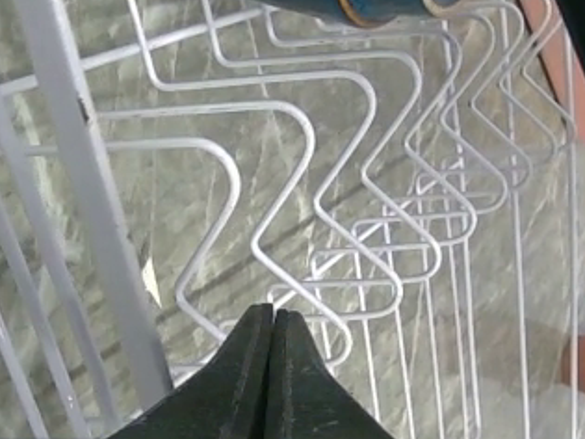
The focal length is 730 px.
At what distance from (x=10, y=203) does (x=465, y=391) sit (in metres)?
0.367

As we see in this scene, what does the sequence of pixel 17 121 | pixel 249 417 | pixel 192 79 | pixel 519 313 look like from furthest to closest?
pixel 519 313, pixel 192 79, pixel 17 121, pixel 249 417

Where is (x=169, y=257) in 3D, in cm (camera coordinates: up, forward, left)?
(-1.5, 27.6, 4.6)

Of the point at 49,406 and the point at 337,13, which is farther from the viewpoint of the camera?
the point at 49,406

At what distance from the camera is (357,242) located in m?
0.363

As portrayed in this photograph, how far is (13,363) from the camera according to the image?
0.649 ft

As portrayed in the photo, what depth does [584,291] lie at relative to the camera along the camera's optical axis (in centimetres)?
69.3

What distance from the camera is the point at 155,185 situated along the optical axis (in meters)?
0.267

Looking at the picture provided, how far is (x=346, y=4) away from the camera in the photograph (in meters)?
0.177

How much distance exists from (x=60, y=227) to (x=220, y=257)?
7.7cm

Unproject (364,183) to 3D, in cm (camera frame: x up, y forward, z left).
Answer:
(1.8, 37.0, -3.7)

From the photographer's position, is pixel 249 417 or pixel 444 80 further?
pixel 444 80

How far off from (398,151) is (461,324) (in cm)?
14.9

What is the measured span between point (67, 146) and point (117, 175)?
5.79 inches

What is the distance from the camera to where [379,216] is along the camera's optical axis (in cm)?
38.8

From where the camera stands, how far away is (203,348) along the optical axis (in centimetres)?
29.5

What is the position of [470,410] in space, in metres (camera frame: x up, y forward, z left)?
(-0.135, 0.510, -0.127)

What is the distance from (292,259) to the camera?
33.4 centimetres

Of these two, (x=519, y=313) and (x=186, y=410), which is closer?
(x=186, y=410)

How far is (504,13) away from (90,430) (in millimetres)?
362

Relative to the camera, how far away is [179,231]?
279 millimetres

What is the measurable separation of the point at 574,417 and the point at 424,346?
0.201 m

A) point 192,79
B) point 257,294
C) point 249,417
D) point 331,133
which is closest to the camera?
point 249,417
